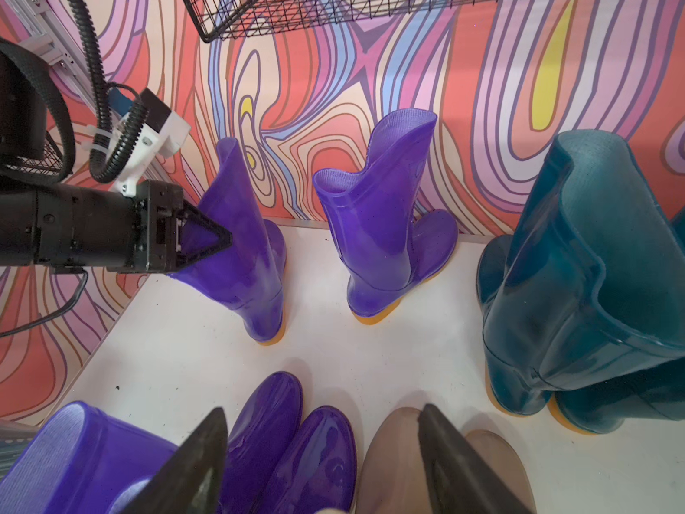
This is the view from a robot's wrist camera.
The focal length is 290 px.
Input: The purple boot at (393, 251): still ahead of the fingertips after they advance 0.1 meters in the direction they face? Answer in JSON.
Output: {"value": true}
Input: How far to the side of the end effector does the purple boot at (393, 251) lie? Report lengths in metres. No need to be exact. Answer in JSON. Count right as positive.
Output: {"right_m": 0.08}
